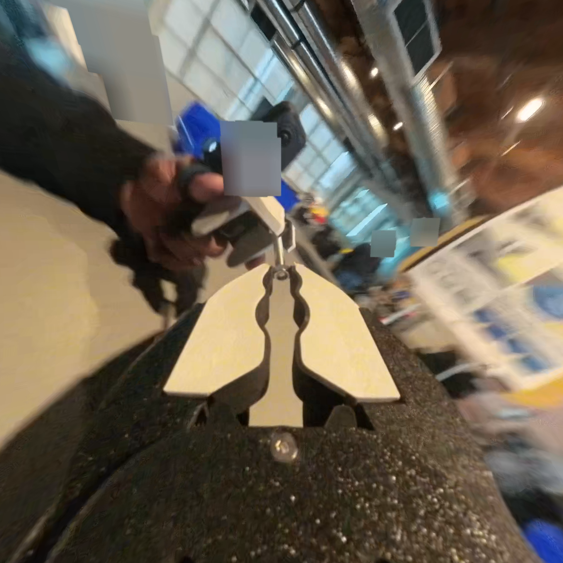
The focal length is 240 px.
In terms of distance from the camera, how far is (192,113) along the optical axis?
57.0 cm

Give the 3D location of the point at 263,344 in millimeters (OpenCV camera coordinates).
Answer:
(-6, 20, 76)

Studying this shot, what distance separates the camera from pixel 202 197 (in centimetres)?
16.9

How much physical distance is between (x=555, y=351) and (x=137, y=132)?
81.9 centimetres

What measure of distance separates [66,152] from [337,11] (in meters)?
4.896

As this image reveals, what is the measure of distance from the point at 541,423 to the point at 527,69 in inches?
230.90

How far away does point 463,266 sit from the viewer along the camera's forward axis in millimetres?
496

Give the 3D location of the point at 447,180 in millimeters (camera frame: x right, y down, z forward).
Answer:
(2524, -1537, 3595)

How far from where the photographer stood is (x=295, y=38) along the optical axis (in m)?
3.980

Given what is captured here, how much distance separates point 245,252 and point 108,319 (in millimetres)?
109

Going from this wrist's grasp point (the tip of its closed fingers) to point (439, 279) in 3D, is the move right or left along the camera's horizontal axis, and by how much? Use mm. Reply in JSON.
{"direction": "right", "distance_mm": 341}

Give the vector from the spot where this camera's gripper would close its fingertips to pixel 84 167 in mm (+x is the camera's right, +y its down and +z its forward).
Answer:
(-166, -86, 58)

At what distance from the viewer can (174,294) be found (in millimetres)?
228

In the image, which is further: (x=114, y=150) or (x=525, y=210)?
(x=525, y=210)

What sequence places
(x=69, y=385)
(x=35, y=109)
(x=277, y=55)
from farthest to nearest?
(x=277, y=55), (x=35, y=109), (x=69, y=385)

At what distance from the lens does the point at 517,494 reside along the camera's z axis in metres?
1.528

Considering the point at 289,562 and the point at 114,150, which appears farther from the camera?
the point at 114,150

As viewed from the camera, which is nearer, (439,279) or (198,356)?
(198,356)

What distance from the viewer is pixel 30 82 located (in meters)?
0.182

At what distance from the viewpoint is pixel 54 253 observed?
0.568 ft

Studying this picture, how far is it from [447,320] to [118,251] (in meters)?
0.550

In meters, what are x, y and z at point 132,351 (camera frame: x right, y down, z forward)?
(-0.103, 0.049, 0.163)

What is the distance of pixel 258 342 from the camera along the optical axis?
0.252 feet

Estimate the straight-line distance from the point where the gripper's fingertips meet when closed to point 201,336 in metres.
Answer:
0.075

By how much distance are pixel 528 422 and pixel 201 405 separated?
23.289ft

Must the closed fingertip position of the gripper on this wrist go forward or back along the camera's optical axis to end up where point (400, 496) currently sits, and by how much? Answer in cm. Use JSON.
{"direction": "back", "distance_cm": 10.1}

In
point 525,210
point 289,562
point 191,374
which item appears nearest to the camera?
point 289,562
